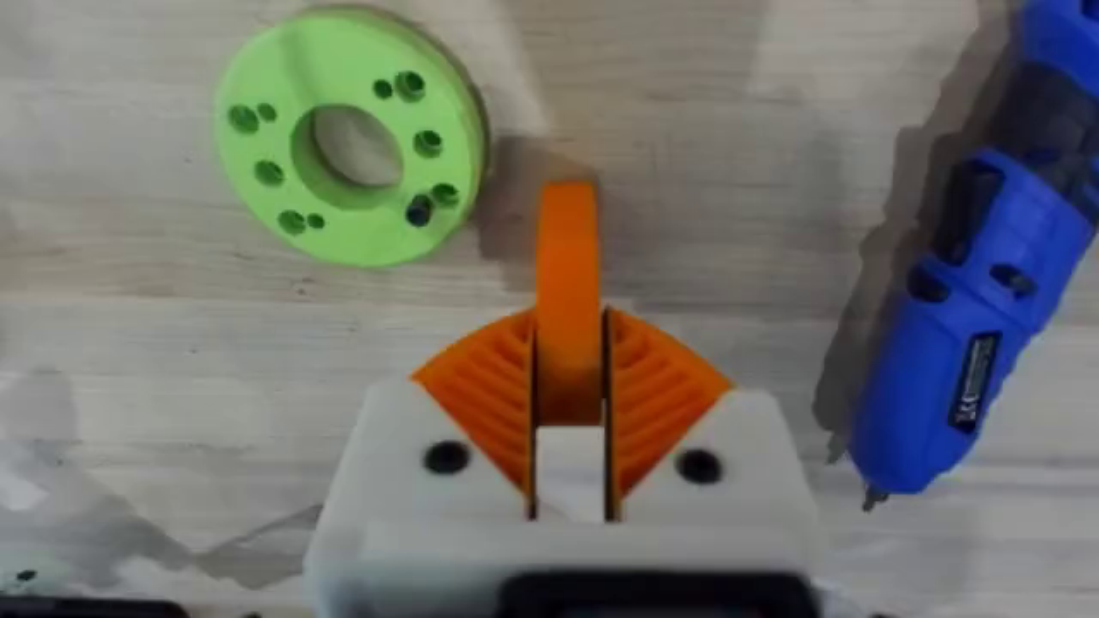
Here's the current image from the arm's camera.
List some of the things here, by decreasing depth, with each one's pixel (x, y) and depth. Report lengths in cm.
- black object: [922, 285], 22.7 cm
- black screw: [419, 210], 21.6 cm
- green plastic ring: [268, 96], 20.2 cm
- blue electric screwdriver: [1020, 213], 20.2 cm

